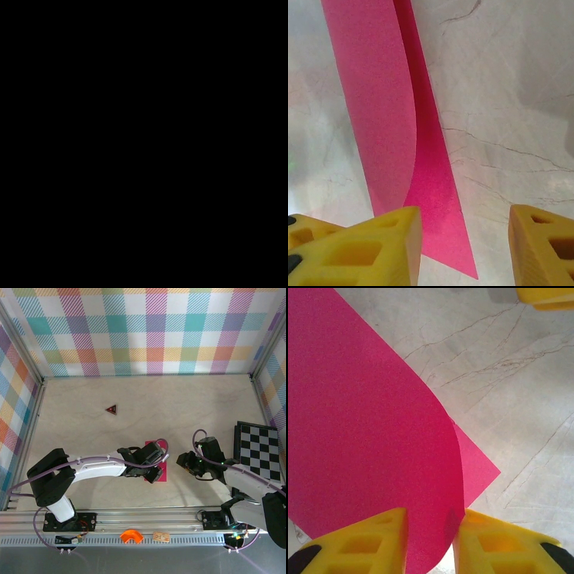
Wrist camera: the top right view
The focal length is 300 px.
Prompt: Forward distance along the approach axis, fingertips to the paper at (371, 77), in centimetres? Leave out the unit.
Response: 10.6

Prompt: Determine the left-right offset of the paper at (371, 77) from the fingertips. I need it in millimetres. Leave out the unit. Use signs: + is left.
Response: +56

